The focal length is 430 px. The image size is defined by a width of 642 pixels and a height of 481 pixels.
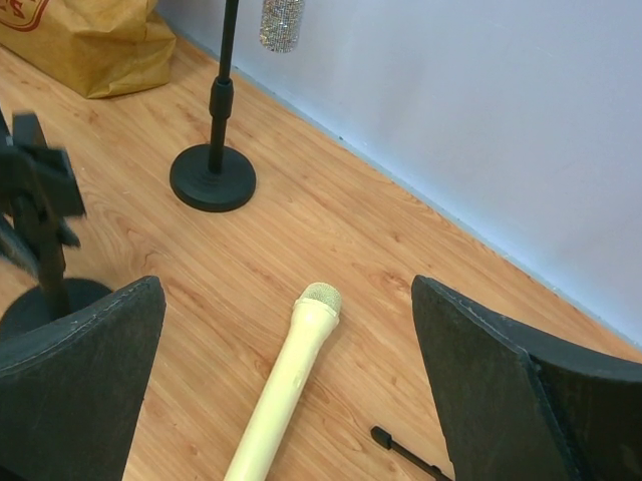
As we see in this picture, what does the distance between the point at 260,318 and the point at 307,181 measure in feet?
0.722

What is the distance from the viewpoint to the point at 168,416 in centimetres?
37.5

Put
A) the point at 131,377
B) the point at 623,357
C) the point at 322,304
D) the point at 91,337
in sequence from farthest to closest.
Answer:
the point at 623,357 > the point at 322,304 > the point at 131,377 > the point at 91,337

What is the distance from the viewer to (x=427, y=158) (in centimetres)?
62.5

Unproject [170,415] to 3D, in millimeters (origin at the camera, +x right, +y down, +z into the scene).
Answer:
(-135, 157, 375)

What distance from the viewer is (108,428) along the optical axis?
0.335ft

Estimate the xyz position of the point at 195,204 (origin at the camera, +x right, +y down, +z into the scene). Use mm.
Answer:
(-153, -43, 514)

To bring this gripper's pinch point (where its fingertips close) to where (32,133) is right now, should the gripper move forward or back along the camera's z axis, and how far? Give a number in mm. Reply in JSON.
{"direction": "forward", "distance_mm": 67}

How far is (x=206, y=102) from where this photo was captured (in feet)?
2.089

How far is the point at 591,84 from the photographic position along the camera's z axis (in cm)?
46.8

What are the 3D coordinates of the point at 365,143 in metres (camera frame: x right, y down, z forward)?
(0.068, -0.150, 0.672)

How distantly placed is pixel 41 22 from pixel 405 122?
491mm

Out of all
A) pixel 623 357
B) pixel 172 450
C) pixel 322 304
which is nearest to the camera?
pixel 172 450

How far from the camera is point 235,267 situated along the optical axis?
0.484 meters

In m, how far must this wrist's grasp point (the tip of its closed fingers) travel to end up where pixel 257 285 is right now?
0.336

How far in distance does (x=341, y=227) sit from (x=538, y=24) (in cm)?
30.8

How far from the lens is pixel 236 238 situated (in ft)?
1.665

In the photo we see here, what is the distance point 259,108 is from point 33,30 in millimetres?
313

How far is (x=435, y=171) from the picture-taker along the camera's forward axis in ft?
2.068

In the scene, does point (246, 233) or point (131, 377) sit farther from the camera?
point (246, 233)

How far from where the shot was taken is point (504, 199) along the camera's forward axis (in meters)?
0.595

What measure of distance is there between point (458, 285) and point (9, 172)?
49.0 centimetres

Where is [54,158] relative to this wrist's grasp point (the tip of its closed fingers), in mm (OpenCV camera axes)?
(-116, -58, 55)

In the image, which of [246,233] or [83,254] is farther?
[246,233]

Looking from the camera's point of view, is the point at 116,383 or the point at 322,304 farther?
the point at 322,304

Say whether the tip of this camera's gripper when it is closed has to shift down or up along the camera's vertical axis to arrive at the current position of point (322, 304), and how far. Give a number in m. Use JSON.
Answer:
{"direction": "down", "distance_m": 0.046}

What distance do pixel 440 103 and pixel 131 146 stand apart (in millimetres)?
409
